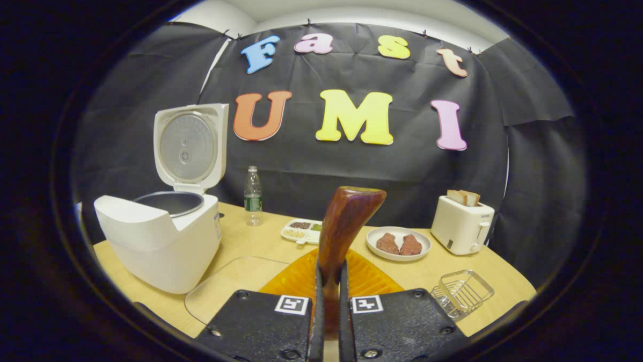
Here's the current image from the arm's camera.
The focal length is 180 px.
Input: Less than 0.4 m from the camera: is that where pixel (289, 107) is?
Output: Nope
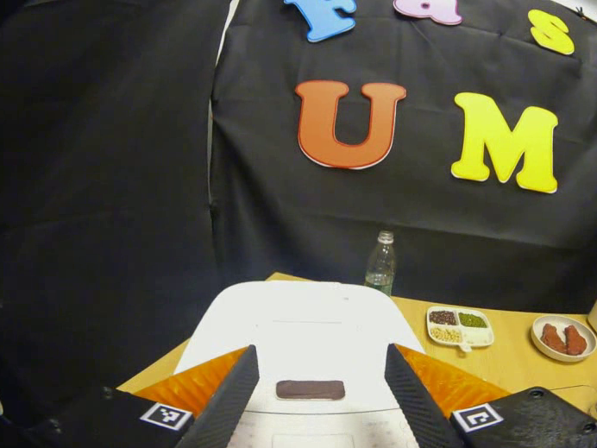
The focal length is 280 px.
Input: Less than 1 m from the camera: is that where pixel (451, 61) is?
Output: Yep
